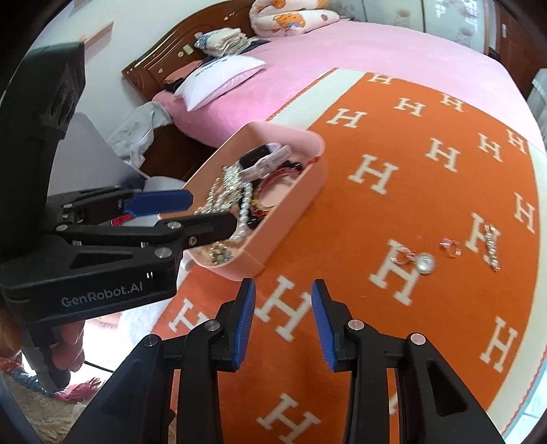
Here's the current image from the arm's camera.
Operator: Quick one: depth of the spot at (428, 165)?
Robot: Roughly 19.6 cm.
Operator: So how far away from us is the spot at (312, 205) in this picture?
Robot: Roughly 21.8 cm from the viewpoint.
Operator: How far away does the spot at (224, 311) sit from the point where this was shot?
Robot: I'd say 8.8 cm.
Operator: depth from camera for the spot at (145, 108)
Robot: Approximately 87.1 cm.
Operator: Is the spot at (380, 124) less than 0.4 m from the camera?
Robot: Yes.
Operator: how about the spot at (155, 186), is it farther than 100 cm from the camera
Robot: No.
